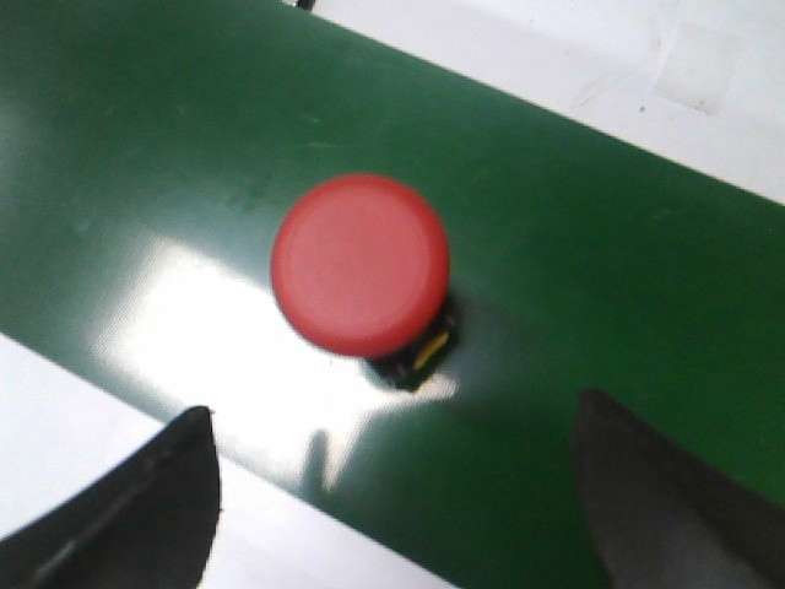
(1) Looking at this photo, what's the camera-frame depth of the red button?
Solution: approx. 12.1 cm
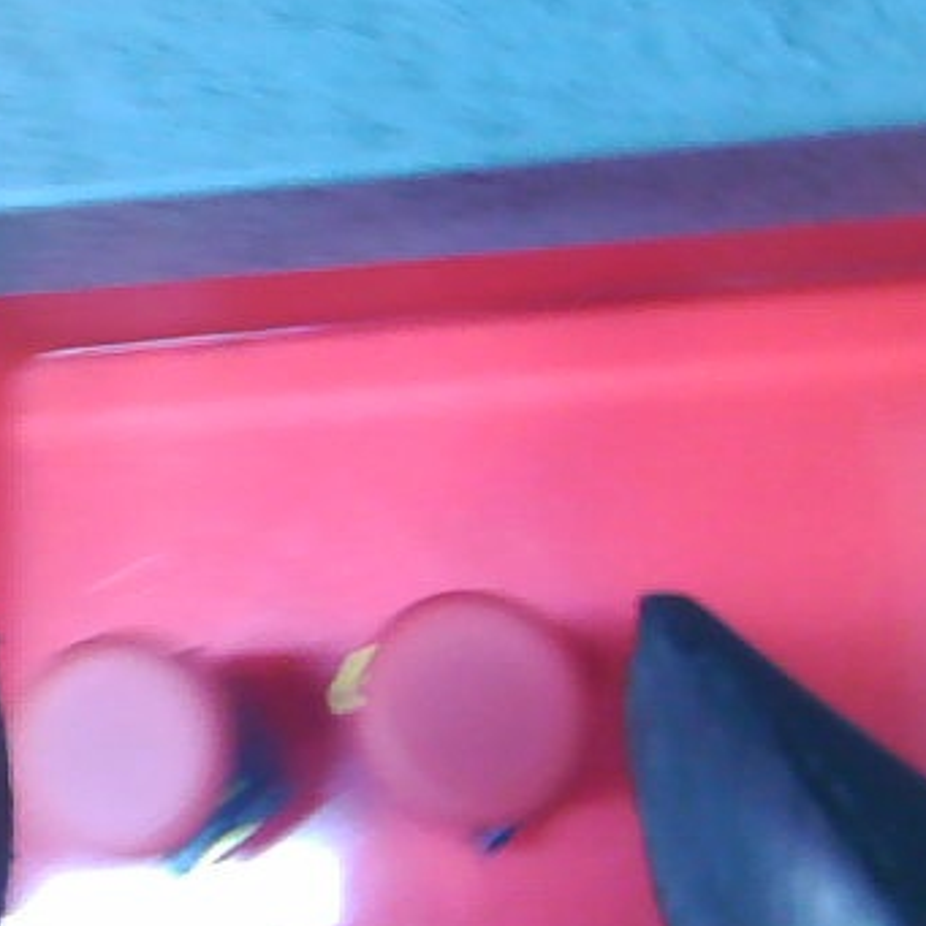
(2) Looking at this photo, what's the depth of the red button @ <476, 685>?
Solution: approx. 21.4 cm
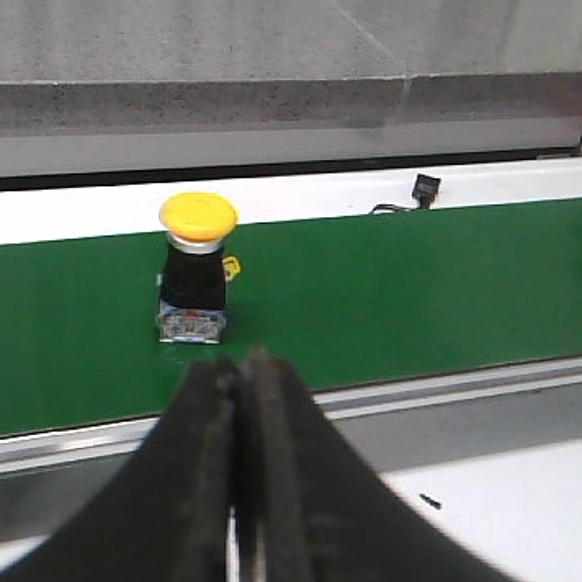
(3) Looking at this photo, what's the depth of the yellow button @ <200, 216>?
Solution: approx. 40.3 cm
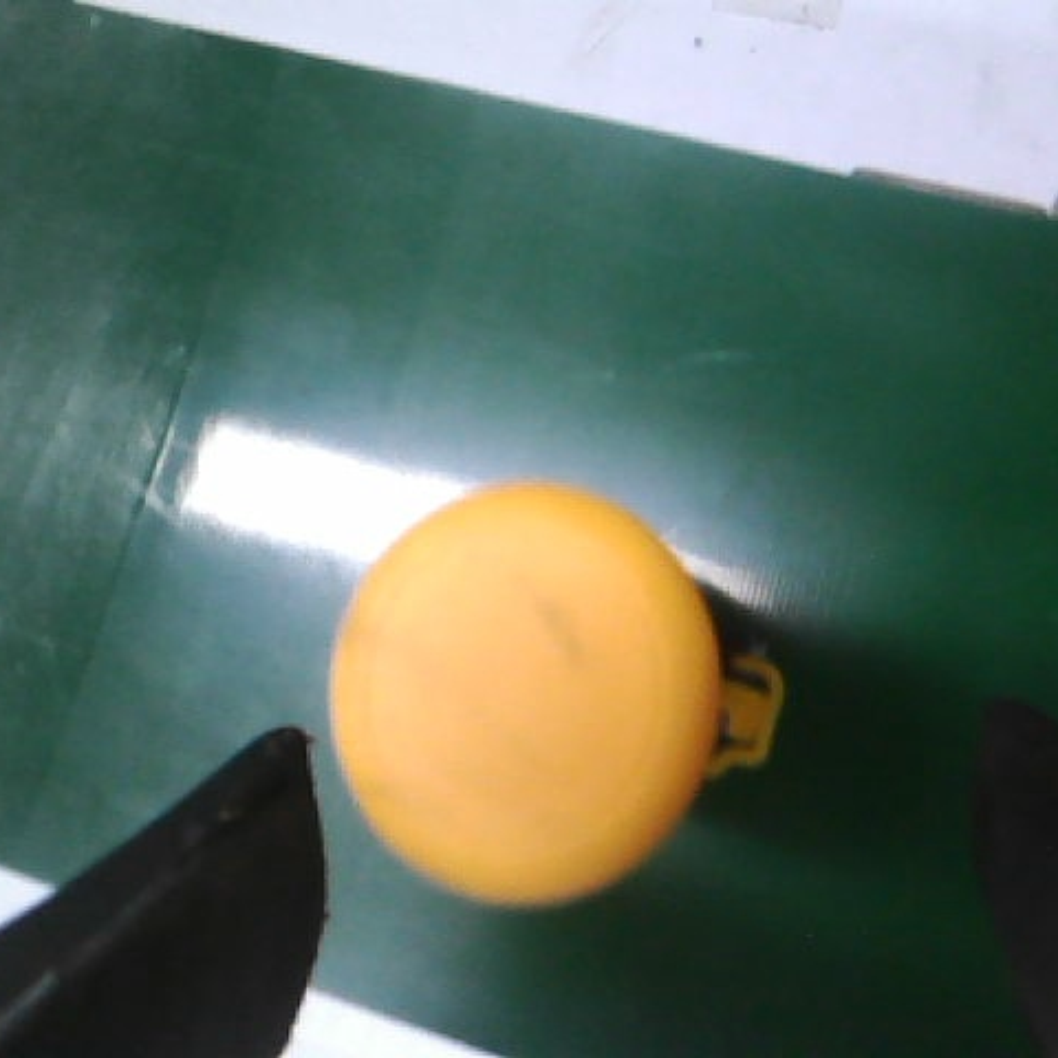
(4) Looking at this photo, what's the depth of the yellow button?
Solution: approx. 10.7 cm
